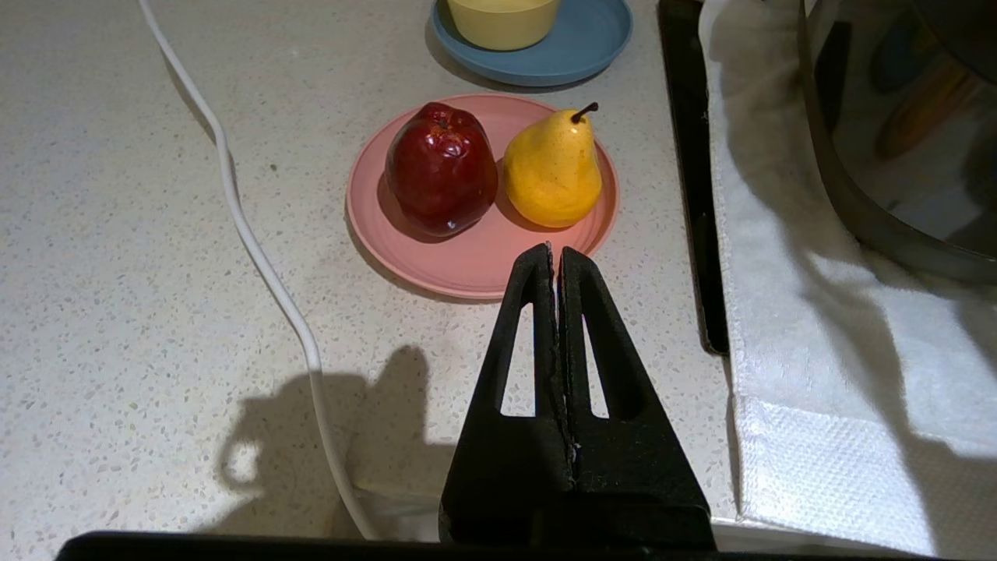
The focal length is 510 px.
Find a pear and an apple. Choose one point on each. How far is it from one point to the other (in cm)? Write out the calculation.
Pear: pixel (551, 176), depth ≈ 32.6 cm
Apple: pixel (441, 172), depth ≈ 30.9 cm
Difference across the image ≈ 6.9 cm
Depth difference = 32.6 - 30.9 = 1.7 cm
Total distance = sqrt(difference across the image^2 + depth difference^2) = sqrt(6.9^2 + 1.7^2) = 7.1 cm
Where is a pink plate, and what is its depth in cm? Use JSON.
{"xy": [458, 266], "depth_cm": 34.1}
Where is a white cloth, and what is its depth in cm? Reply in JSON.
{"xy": [863, 340], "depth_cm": 32.1}
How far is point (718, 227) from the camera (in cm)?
36.0
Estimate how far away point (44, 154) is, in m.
0.39
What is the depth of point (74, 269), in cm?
33.4
